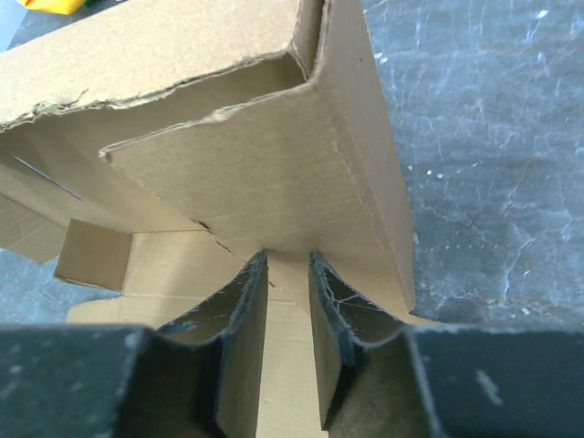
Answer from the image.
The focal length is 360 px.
What's the distance to the spot at pixel (275, 36) from the camera position? Roughly 3.0 inches
how far is it the spot at pixel (432, 170) to the spot at pixel (93, 400) Roughly 9.7 inches
How much more distant than the spot at pixel (273, 114) is the spot at pixel (106, 275)? Roughly 9.2 inches
how far between the spot at pixel (249, 407) and the spot at pixel (275, 36) Roughly 3.9 inches
how far away is the spot at pixel (249, 407) from the camera in this shot Roughly 4.2 inches
Along the camera's depth axis, how much farther is the spot at pixel (96, 255) than the spot at pixel (432, 170)? Roughly 2.5 inches
How far is the spot at pixel (93, 400) from where the picture was taken? Roughly 1.2 inches
